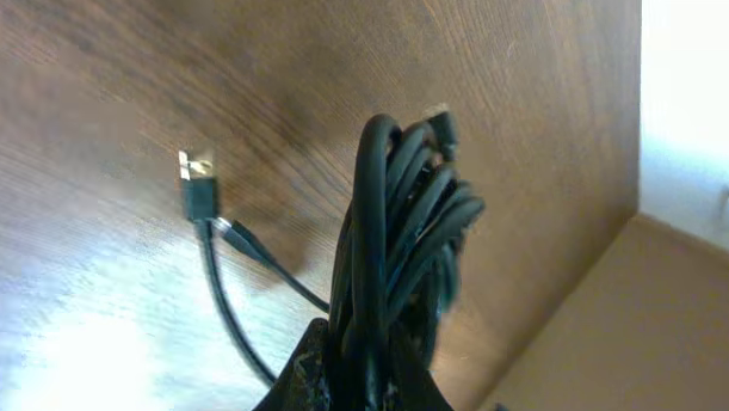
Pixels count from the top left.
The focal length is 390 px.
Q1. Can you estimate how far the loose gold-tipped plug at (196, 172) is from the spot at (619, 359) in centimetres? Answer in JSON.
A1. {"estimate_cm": 89.2}

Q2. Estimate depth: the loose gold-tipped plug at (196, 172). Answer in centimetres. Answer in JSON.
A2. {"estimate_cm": 24.0}

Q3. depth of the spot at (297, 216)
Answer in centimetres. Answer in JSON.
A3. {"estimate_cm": 30.3}

